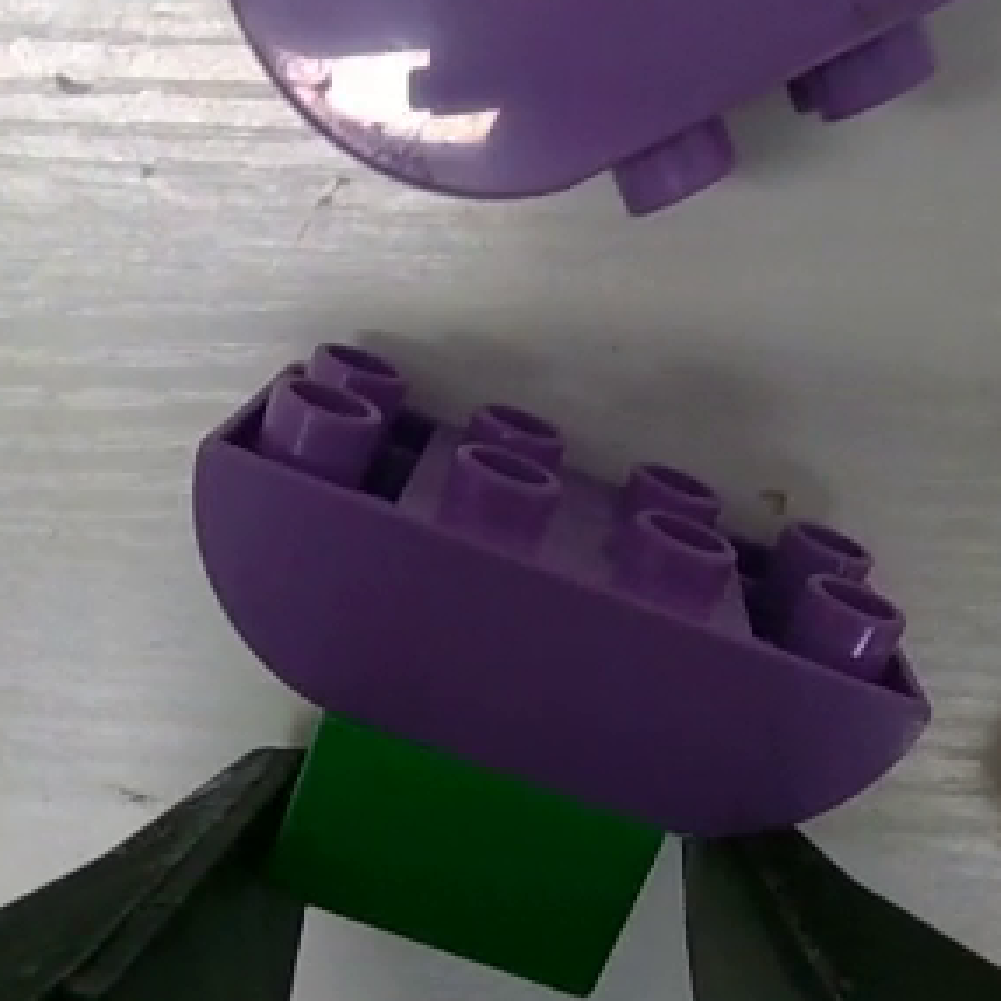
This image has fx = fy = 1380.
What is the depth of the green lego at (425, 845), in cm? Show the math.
Real size ≈ 3.2 cm
Edges: (291, 799), (628, 916)
Size in pixels = √((628 − 291)² + (916 − 799)²) = 357 px
Distance = focal length × real size ÷ size in pixels = 1380 × 3.2 ÷ 357 = 12.4 cm
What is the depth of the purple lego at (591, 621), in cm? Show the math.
Real size ≈ 6.2 cm
Edges: (197, 475), (913, 741)
Size in pixels = √((913 − 197)² + (741 − 475)²) = 764 px
Distance = focal length × real size ÷ size in pixels = 1380 × 6.2 ÷ 764 = 11.2 cm
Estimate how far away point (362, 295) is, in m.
0.134
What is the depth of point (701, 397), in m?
0.136
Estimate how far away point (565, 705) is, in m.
0.114
